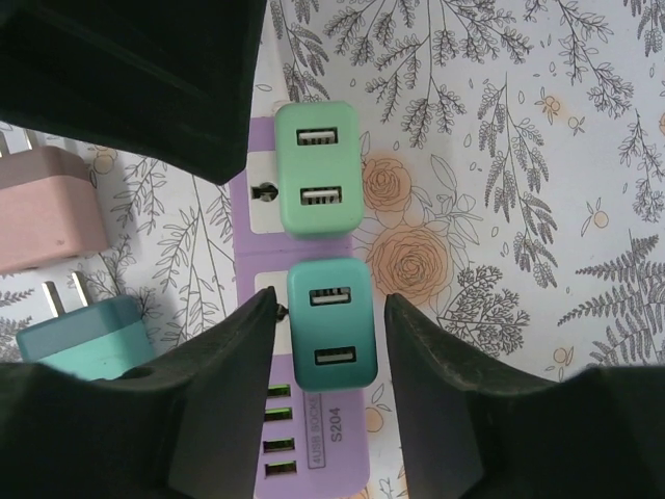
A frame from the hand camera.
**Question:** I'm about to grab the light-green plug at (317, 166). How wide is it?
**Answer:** 2.5 centimetres

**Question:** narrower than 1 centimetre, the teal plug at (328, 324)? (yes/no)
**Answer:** No

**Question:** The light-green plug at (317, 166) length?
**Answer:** 4.0 centimetres

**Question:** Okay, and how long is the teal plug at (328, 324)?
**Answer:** 3.9 centimetres

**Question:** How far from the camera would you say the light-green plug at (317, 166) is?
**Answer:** 12.3 centimetres

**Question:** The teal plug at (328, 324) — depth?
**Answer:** 12.3 centimetres

